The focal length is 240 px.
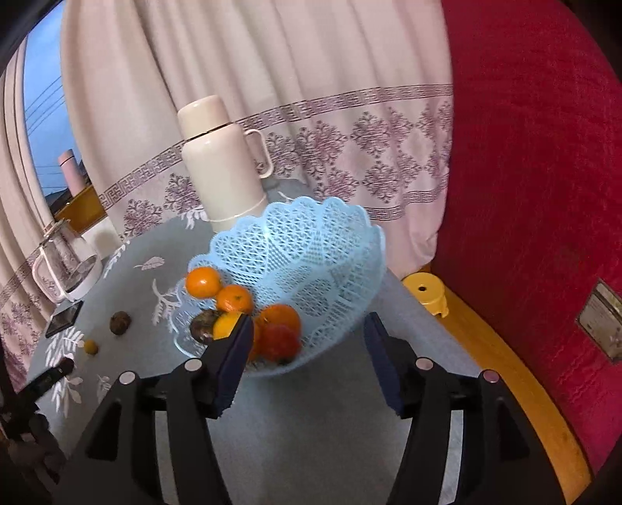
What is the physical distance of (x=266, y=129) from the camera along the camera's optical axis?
0.609 m

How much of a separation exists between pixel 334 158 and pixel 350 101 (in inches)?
7.62

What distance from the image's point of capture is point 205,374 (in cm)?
7.0

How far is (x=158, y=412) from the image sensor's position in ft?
0.528

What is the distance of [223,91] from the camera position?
0.484 metres

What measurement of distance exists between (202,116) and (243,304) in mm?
309

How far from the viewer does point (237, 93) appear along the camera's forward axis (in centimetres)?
50.3

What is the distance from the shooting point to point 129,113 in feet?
1.356

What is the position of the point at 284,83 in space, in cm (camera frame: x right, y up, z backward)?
(-6.0, 43.1, -48.3)

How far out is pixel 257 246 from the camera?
302 mm

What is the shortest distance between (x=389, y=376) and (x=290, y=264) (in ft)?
0.725

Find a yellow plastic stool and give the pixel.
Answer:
[425,297]

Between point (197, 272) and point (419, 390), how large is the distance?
0.228 m

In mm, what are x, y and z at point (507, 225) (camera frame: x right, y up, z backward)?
(708, 108, -630)

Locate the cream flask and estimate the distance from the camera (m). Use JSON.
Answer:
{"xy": [221, 167], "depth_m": 0.358}

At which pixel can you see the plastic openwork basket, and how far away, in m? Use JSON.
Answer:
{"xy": [311, 248], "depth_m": 0.286}

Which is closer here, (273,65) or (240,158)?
(240,158)

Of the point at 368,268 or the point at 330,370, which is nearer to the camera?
the point at 330,370

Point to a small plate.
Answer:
[603, 326]

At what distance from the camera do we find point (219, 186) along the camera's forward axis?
0.374m

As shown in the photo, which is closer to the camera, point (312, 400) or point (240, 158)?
point (312, 400)
